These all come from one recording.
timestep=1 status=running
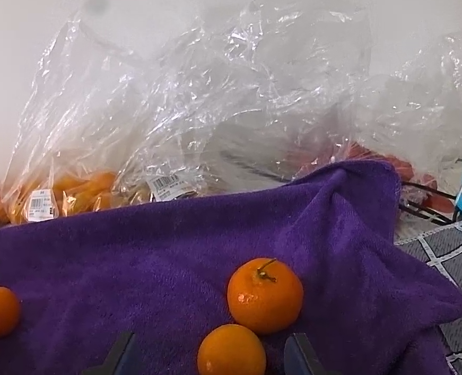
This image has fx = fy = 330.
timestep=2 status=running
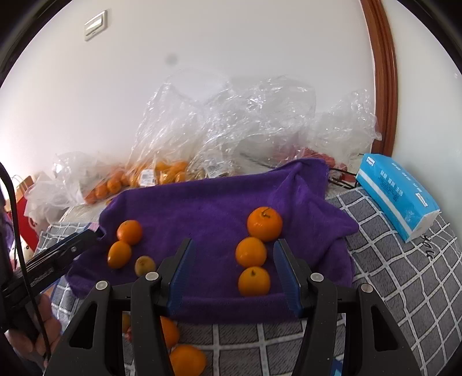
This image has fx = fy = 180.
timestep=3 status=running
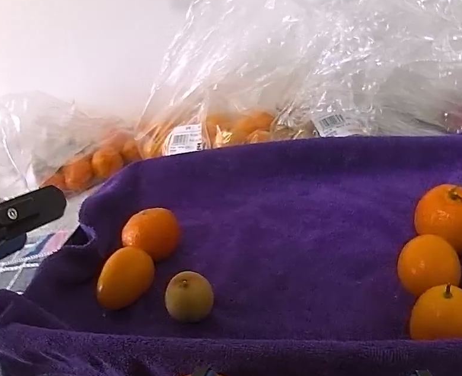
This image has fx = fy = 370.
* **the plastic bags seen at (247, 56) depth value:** 0.380 m
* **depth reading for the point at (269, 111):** 0.385 m
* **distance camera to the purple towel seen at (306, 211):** 0.258 m
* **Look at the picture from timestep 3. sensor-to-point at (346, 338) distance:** 0.153 m
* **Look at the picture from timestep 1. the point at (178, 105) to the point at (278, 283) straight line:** 0.196 m
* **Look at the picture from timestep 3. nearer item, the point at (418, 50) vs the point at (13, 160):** the point at (418, 50)
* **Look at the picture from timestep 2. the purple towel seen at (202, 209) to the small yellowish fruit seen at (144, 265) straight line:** 0.134 m
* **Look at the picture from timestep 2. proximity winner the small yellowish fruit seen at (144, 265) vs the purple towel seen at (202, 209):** the small yellowish fruit
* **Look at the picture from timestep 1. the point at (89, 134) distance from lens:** 0.336 m
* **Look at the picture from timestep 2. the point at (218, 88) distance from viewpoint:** 0.352 m
